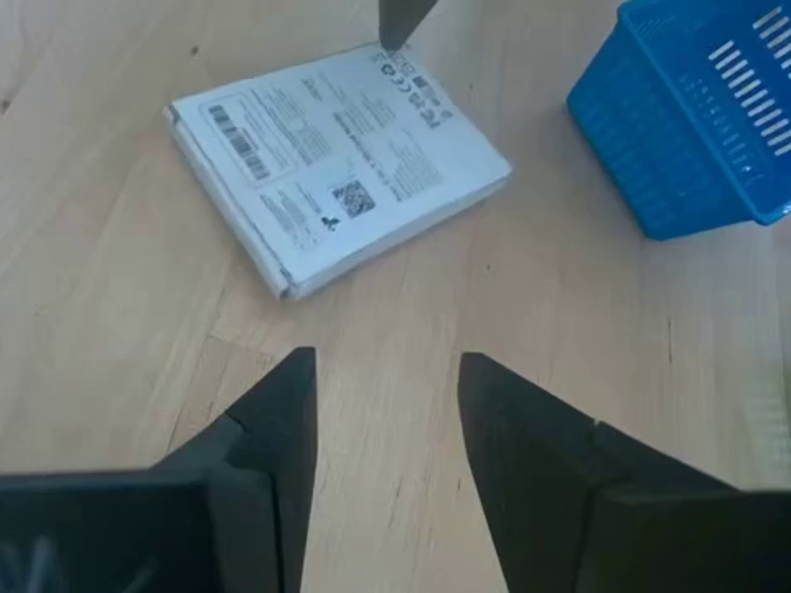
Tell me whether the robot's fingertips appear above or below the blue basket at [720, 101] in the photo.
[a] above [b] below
[b] below
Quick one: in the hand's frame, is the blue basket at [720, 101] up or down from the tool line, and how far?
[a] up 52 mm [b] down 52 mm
[a] up 52 mm
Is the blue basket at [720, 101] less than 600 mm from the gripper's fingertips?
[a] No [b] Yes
[b] Yes
